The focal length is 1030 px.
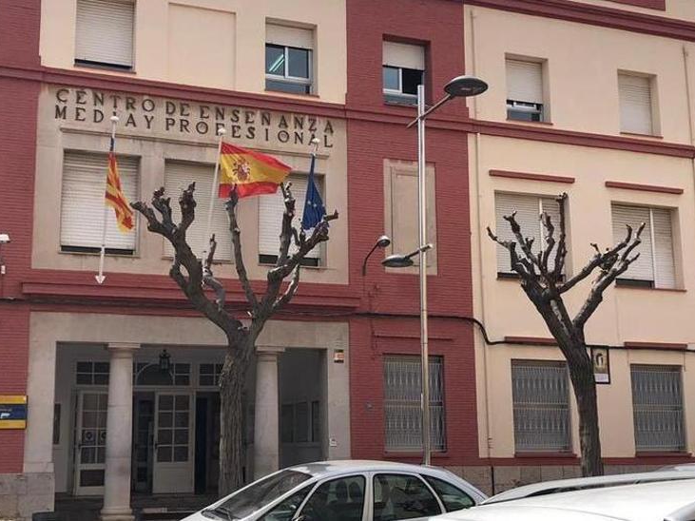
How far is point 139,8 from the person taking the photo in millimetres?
18574

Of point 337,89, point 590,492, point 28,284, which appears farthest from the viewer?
point 337,89

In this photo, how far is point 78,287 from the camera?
17255mm

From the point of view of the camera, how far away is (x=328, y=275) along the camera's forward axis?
19.3m

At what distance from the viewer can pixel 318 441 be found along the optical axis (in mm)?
19746

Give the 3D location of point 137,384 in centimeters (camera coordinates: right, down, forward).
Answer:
(-437, 258, 2121)

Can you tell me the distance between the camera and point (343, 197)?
1964cm

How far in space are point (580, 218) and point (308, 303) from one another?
20.6 feet

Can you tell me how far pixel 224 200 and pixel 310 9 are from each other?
4.34 metres

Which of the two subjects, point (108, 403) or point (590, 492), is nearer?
point (590, 492)

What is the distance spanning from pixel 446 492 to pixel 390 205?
10.1 metres

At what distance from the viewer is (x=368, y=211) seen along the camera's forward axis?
19776 mm

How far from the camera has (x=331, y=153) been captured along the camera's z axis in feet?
64.6

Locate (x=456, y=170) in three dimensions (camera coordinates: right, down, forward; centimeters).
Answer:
(217, -179, 2058)

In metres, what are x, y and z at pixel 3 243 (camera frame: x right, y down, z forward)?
(-5.77, -0.28, 16.99)

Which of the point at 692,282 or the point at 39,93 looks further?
the point at 692,282

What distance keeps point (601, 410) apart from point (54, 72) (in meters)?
12.3

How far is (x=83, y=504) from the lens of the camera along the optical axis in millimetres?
19314

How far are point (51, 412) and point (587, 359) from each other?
8.77 meters

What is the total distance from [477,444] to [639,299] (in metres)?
4.78

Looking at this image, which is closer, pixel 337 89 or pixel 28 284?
pixel 28 284

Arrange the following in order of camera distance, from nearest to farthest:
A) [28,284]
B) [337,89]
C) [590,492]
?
[590,492] < [28,284] < [337,89]

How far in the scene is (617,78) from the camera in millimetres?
22475
